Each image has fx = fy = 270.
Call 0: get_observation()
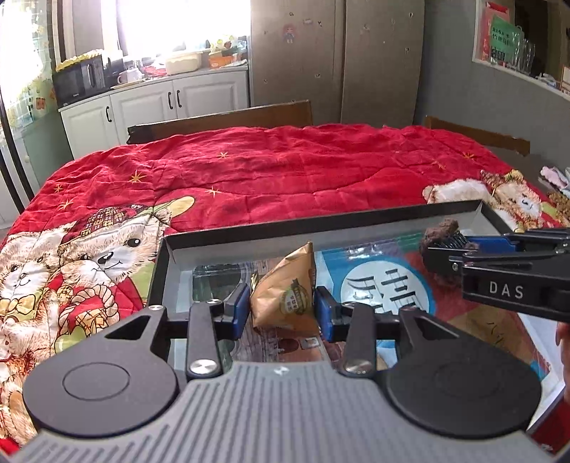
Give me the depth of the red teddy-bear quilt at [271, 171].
34.3 centimeters.
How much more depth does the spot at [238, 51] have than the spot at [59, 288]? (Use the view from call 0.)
122.7 centimeters.
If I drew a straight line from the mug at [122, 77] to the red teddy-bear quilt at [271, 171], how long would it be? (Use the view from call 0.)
171.8 centimeters.
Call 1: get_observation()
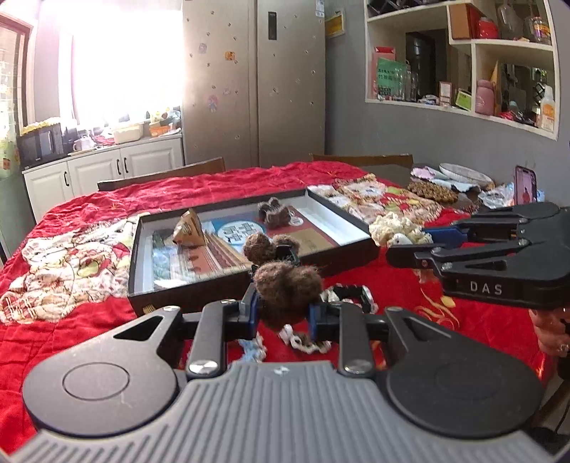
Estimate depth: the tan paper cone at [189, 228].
36.8 centimeters.
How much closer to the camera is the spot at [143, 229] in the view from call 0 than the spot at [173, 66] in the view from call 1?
154.7 centimeters.
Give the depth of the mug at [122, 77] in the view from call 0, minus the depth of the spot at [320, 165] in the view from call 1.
52.0 centimeters.
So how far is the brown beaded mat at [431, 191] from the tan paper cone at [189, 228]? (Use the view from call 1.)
64.0 centimeters.
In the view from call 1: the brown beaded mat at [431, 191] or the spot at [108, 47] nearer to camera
The brown beaded mat at [431, 191].
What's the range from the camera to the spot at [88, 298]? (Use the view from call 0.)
18.4 centimeters.
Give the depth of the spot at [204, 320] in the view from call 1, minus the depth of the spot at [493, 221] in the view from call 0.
-13.0 centimeters.
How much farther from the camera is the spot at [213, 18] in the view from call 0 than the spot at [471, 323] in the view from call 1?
122.0 centimeters.
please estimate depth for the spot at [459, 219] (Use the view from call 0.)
23.9 centimeters.
